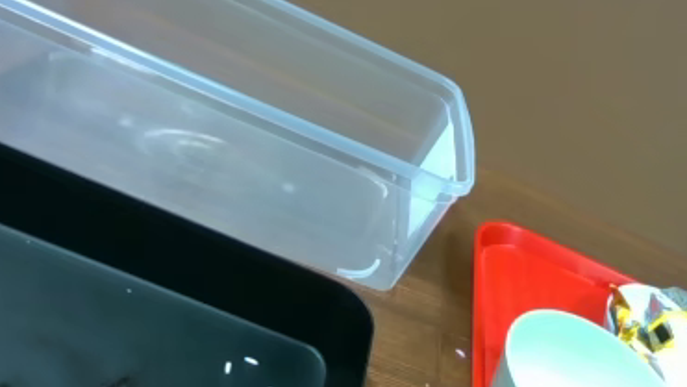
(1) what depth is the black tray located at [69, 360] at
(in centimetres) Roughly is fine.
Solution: 28
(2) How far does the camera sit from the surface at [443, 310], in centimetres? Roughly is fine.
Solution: 40
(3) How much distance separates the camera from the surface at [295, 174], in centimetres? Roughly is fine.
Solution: 34
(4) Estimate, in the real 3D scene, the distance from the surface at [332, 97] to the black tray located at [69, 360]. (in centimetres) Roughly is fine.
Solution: 28
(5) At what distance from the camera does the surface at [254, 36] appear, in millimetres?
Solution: 477
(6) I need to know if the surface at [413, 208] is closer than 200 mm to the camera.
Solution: No
